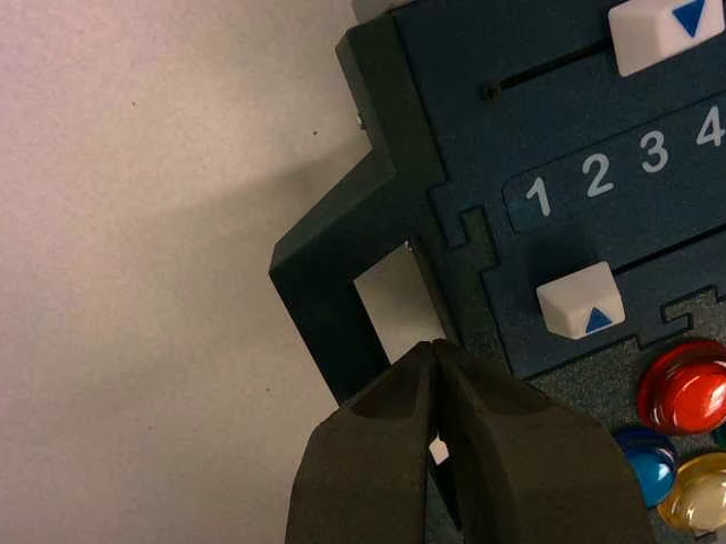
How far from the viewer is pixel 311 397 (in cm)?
23.1

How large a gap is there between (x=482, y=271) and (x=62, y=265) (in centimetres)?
16.5

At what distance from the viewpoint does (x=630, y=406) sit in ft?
0.471

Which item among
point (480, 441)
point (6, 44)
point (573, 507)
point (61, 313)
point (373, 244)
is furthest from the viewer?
point (61, 313)

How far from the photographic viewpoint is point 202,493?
24.8 centimetres

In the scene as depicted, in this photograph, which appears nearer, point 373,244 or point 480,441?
point 480,441

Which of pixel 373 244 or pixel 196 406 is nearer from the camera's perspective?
pixel 373 244

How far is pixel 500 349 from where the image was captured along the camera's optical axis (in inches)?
5.13

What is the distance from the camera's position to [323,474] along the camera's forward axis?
0.071m

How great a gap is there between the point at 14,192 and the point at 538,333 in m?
0.189

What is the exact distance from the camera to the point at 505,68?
4.04 inches

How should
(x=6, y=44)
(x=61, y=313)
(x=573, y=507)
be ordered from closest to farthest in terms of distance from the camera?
(x=573, y=507)
(x=6, y=44)
(x=61, y=313)

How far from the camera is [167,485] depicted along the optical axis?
24.5 centimetres

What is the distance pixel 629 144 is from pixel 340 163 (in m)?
0.107

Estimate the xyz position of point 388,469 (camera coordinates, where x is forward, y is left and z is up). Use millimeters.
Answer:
(72, -4, -29)

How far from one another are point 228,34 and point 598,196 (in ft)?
0.438

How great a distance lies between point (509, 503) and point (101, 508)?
0.243 meters

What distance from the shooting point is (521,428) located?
0.082 metres

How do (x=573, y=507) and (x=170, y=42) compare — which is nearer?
(x=573, y=507)

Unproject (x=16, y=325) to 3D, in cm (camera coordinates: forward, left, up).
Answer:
(20.7, 13.9, -2.2)

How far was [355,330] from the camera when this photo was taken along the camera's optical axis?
125 millimetres

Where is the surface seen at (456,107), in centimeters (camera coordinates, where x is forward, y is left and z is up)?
(10.5, -2.0, 3.6)

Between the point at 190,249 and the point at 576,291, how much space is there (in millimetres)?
147
